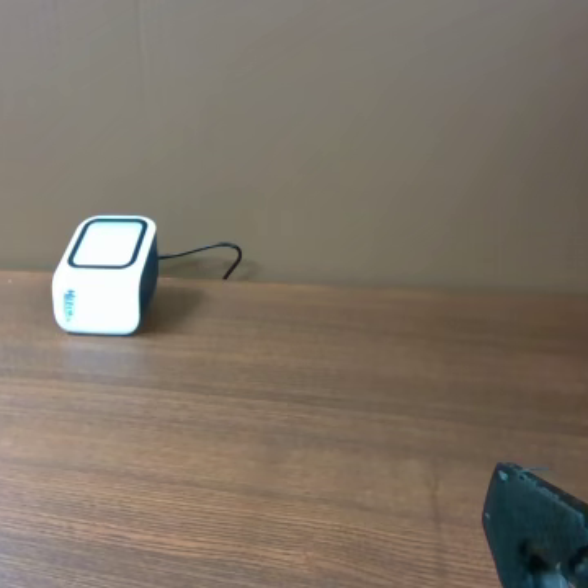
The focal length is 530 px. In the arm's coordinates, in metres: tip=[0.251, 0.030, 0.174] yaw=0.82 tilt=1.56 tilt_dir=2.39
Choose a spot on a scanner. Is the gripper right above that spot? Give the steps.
Scanner: pixel (108, 273)
Going straight down, the gripper lands: below the image
Gap right in the image ≈ -0.122 m
Gap up in the image ≈ 0.400 m
Image right, in the arm's axes = (cos(yaw), sin(yaw)) = (cos(0.82), sin(0.82)) = (0.682, 0.731)
Image up, in the arm's axes = (-sin(yaw), cos(yaw)) = (-0.731, 0.682)
Move = gap right * image right + gap up * image up = -0.122 * (0.682, 0.731) + 0.400 * (-0.731, 0.682) = (-0.376, 0.184) m
Target = tip + move = (0.251, 0.030) + (-0.376, 0.184) = (-0.125, 0.214) m
Length of the move = sqrt((-0.376)^2 + 0.184^2) = 0.419 m
Lined up (within 0.02 m)? 0.419 >= 0.02, so no
